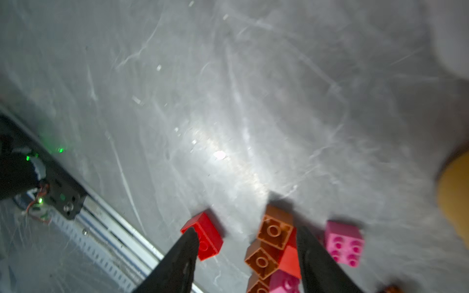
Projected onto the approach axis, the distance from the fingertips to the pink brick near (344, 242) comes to 5 centimetres.
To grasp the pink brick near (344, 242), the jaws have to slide right.
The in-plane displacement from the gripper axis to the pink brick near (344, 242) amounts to 10 centimetres right and 7 centimetres down.
